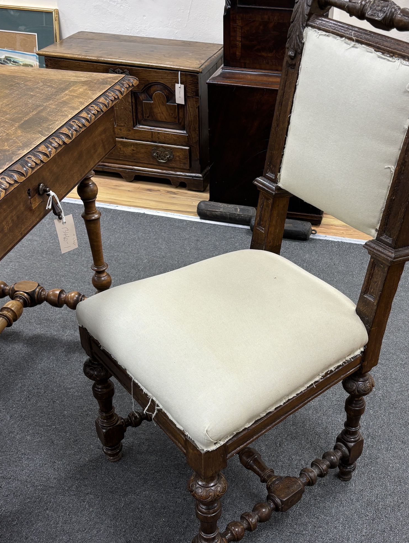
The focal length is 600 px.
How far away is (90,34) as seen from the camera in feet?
10.9

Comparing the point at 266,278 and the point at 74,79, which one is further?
the point at 74,79

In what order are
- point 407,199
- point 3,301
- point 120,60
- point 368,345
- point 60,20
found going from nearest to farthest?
point 407,199 → point 368,345 → point 3,301 → point 120,60 → point 60,20

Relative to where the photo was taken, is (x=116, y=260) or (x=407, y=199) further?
(x=116, y=260)

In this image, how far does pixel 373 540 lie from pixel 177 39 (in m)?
2.68

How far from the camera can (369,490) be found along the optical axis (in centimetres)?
162

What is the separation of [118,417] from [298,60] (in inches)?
40.6

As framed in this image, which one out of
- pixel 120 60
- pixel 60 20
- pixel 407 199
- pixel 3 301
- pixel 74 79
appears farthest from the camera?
pixel 60 20

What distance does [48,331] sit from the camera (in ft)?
7.28

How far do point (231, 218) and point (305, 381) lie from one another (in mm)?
1627

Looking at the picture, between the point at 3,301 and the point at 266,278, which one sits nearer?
the point at 266,278

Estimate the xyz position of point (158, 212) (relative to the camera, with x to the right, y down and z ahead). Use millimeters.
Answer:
(-224, -290, 2973)

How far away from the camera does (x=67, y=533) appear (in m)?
1.53

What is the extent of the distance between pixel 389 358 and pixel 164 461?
87 centimetres

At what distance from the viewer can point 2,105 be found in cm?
161

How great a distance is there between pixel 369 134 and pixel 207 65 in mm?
1819

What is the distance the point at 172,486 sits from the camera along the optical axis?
1642 millimetres

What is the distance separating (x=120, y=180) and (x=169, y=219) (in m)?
0.53

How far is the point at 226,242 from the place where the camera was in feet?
8.95

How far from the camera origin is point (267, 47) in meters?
2.59

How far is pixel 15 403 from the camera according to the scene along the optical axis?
1.93 m

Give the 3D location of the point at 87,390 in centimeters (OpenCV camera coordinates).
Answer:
(-38, 39, 197)

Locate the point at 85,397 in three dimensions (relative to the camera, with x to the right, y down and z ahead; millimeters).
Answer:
(-383, 405, 1945)
